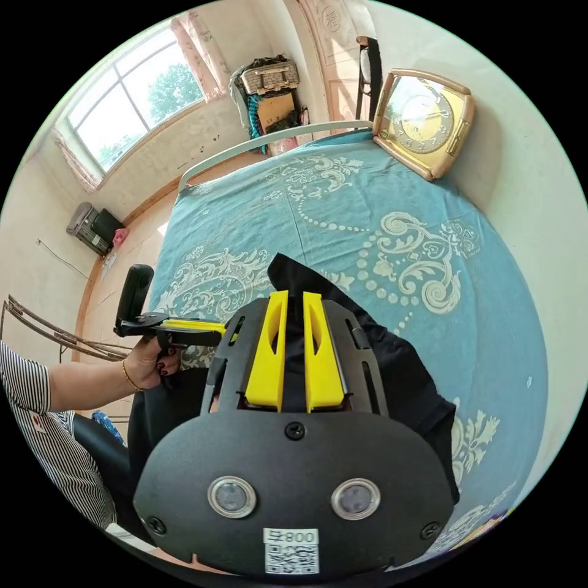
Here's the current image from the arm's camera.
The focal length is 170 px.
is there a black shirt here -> yes
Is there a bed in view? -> yes
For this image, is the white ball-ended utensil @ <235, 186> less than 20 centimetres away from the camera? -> I can't find the white ball-ended utensil in this picture.
